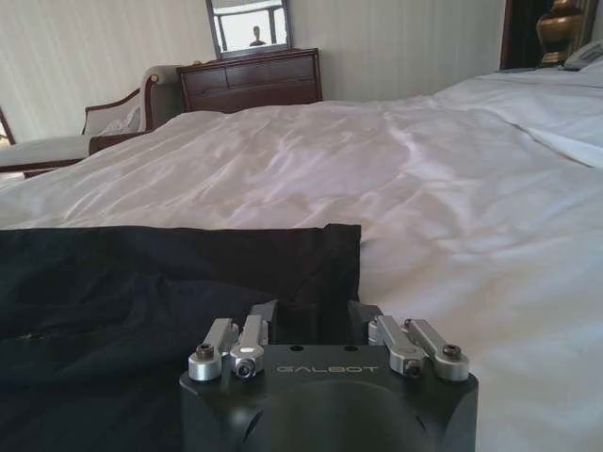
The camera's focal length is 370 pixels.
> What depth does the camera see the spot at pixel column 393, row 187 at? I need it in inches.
The depth is 22.2 in.
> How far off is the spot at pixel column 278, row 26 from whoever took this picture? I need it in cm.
Approximately 320.0 cm.
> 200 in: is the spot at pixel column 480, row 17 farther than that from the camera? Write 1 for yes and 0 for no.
0
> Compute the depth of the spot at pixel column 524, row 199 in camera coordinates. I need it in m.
The camera is 0.434 m from the spot at pixel column 524, row 199.
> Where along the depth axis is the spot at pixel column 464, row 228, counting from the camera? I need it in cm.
40.5 cm from the camera.
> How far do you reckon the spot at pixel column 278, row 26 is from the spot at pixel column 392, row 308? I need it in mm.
3428 mm
